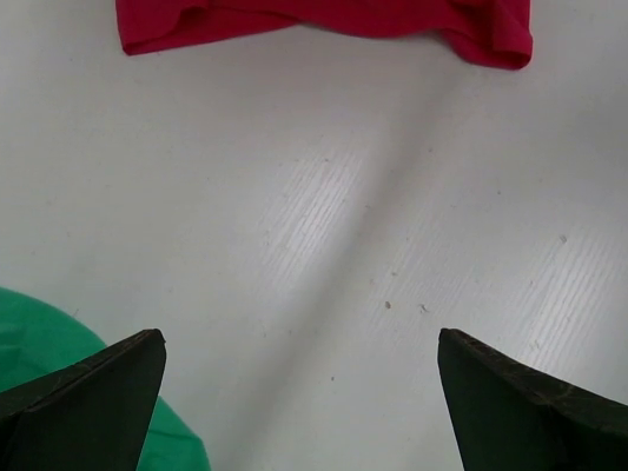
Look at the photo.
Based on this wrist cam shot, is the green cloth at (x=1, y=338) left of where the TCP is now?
Yes.
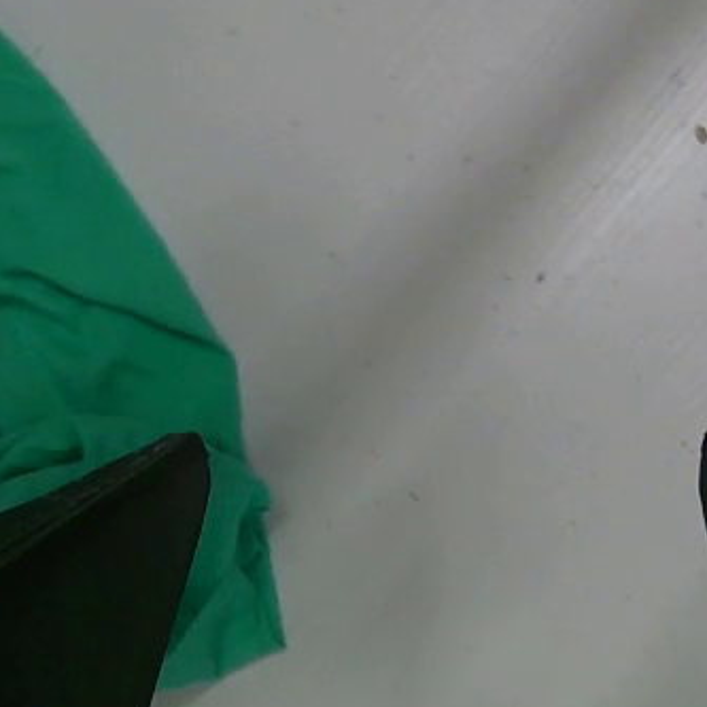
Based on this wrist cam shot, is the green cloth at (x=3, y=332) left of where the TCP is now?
Yes.
